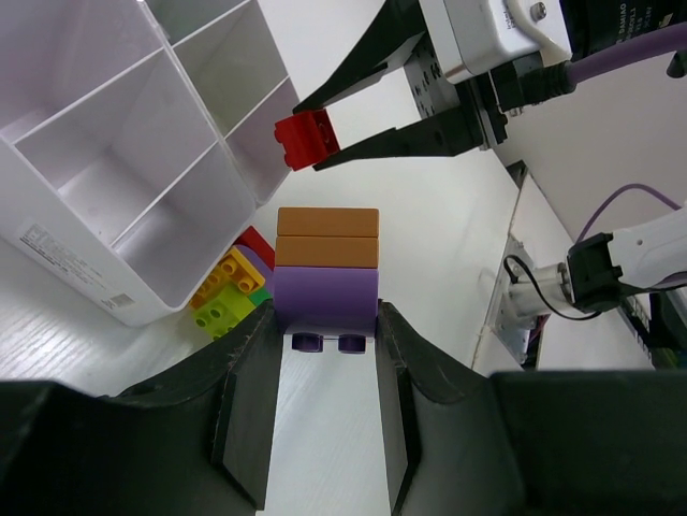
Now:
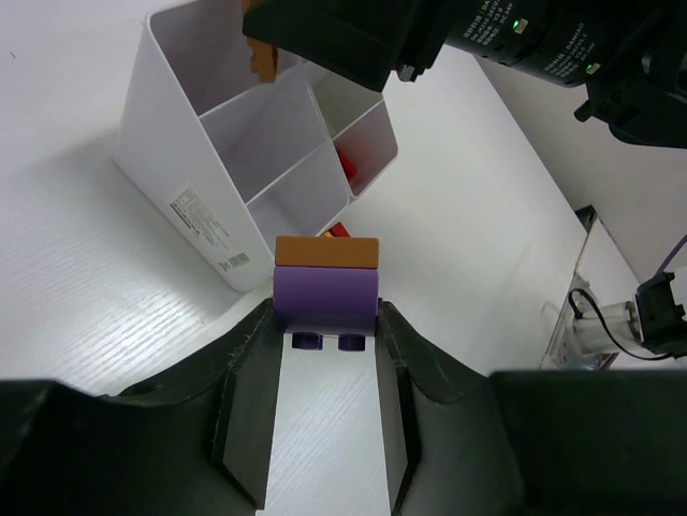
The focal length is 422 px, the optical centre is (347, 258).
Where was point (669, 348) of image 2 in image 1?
[598, 308]
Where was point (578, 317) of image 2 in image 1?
[513, 282]
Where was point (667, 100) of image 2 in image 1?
moved
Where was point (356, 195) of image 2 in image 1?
[264, 199]
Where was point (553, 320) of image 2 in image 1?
[490, 288]
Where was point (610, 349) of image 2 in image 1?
[542, 311]
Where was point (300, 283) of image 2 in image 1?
moved
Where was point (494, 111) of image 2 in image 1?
hidden
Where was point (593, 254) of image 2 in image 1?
[525, 211]
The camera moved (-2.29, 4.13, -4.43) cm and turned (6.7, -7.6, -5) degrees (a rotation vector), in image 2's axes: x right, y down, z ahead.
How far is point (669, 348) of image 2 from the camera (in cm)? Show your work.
Match in image 1: (598, 308)
Lens distortion: small
Corrected for the turn = (598, 308) rotated by (-6.7, 7.6, 5) degrees = (680, 394)
Disparity in y = 394 - 348 = 46 px
Pixels from centre = 394 - 258 = 136 px
Depth = (focal length * move down - pixels from centre * move ahead) / disparity = (422 * 4.13 - 136 * (-4.43)) / 46 = (1742.86 - (-602.48)) / 46 = 2345.34 / 46 = 51.0 cm
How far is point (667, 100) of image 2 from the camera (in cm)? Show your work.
Match in image 1: it moved, so can't triangulate
Depth: about 23.7 cm
